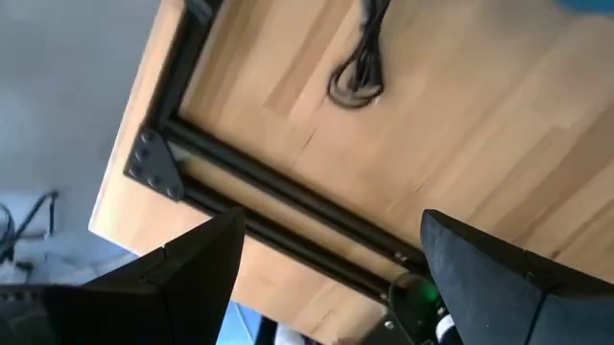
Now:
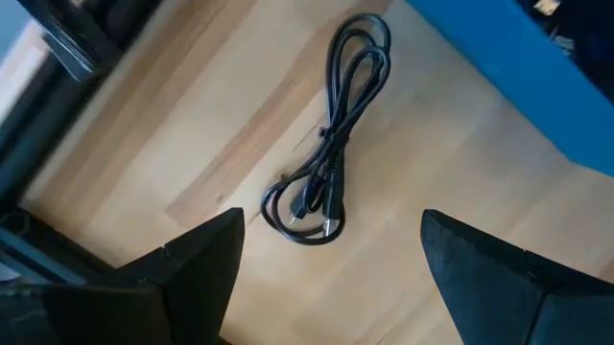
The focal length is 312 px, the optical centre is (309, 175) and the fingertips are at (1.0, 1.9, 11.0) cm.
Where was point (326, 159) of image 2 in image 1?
[366, 47]
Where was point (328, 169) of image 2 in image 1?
[368, 53]
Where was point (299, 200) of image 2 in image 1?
[352, 80]
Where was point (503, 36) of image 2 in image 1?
out of view
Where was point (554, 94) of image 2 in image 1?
out of view
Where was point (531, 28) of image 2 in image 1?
out of view
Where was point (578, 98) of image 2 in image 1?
out of view
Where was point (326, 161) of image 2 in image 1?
[366, 48]
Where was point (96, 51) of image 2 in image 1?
out of view
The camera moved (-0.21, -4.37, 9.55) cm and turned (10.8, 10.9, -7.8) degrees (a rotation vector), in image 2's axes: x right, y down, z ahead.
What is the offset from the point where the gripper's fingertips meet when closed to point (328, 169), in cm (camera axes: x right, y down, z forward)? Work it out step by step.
Match in image 1: (368, 53)
Lens distortion: small
With the camera's turn undone = (368, 53) rotated by (-10.8, -10.9, 7.8) degrees = (318, 123)
Shift in y = 123 - 169 = -46 px
Pixels from centre = 123 - 175 = -52 px
Depth = (focal length * move down - pixels from centre * move ahead) / shift = (312 * (-4.37) - (-52) * 9.55) / (-46) = (-1363.44 - (-496.6)) / (-46) = -866.84 / (-46) = 18.8 cm
Right of the camera = (x - centre x) * depth / focal length = (328 - 309) * 18.8 / 312 = 1.1 cm
Down from the camera = (y - centre y) * depth / focal length = (169 - 175) * 18.8 / 312 = -0.4 cm
Offset = (right, down, depth) - fingertips = (1.1, -0.4, 18.8) - (1.0, 1.9, 11.0) = (0.1, -2.3, 7.8) cm
Would closing now pinch that exact spot? no
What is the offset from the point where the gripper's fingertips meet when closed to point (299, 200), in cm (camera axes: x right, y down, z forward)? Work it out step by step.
Match in image 1: (352, 80)
Lens distortion: small
With the camera's turn undone = (352, 80) rotated by (-10.8, -10.9, 7.8) degrees = (300, 144)
Shift in y = 144 - 200 = -56 px
Pixels from centre = 144 - 175 = -31 px
Depth = (focal length * move down - pixels from centre * move ahead) / shift = (312 * (-4.37) - (-31) * 9.55) / (-56) = (-1363.44 - (-296.05)) / (-56) = -1067.39 / (-56) = 19.1 cm
Right of the camera = (x - centre x) * depth / focal length = (299 - 309) * 19.1 / 312 = -0.6 cm
Down from the camera = (y - centre y) * depth / focal length = (200 - 175) * 19.1 / 312 = 1.5 cm
Offset = (right, down, depth) - fingertips = (-0.6, 1.5, 19.1) - (1.0, 1.9, 11.0) = (-1.6, -0.4, 8.1) cm
Would closing now pinch that exact spot? no
